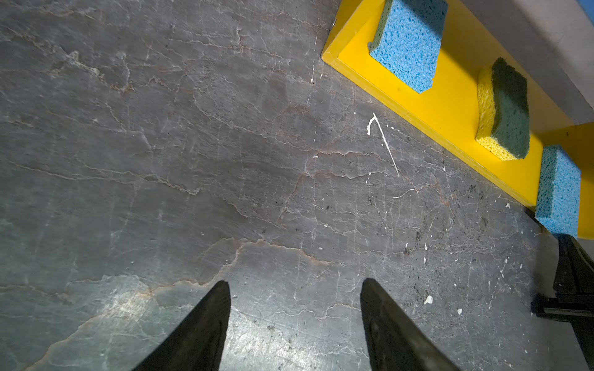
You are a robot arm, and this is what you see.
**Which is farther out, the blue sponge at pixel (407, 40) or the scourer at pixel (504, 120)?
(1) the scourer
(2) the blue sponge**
(1) the scourer

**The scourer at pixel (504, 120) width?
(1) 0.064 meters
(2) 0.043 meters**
(1) 0.064 meters

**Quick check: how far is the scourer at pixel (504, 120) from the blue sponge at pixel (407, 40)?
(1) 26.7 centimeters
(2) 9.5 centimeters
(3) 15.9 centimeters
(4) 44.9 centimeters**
(3) 15.9 centimeters

